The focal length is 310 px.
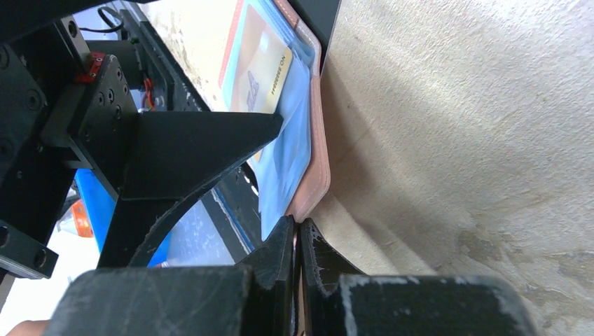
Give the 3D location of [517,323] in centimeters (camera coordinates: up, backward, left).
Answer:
(-1.5, -3.0, -2.2)

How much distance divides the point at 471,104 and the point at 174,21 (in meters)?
0.310

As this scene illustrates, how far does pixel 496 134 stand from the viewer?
102 millimetres

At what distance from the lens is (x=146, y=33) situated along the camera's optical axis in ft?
1.276

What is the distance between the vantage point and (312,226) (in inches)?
4.91

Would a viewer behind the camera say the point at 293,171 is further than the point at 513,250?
Yes

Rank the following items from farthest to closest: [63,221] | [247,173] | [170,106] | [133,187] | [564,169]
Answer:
[63,221] > [170,106] > [247,173] > [133,187] > [564,169]

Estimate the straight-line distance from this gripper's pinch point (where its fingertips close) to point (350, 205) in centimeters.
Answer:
3.6

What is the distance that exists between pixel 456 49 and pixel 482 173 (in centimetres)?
4.5

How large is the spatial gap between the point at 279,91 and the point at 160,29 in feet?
0.867

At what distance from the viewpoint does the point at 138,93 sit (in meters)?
0.421

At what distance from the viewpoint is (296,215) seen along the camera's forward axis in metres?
0.137

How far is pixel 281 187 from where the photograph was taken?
164mm

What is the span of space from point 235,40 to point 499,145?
0.171 meters

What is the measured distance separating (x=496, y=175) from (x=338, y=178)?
8.2 centimetres

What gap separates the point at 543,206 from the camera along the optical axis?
3.81 inches

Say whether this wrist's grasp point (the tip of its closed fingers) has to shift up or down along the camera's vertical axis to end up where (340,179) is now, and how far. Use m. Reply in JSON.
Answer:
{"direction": "up", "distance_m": 0.022}

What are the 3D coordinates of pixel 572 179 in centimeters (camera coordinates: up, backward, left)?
(-0.2, -8.9, -8.0)

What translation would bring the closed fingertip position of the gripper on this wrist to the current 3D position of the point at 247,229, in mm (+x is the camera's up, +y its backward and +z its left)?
(-26, -131, 49)

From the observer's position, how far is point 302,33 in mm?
157

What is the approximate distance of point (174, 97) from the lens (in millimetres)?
359

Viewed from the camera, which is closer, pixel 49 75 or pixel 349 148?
pixel 49 75

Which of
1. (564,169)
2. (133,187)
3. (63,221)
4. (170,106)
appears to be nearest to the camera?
(564,169)

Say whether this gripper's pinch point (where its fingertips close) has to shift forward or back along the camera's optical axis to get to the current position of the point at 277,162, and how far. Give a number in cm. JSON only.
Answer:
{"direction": "forward", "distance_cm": 3.3}

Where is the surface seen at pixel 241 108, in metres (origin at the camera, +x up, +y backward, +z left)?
(0.047, -0.224, 0.045)

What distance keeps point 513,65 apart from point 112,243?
0.543ft

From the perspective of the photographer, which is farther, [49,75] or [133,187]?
[133,187]
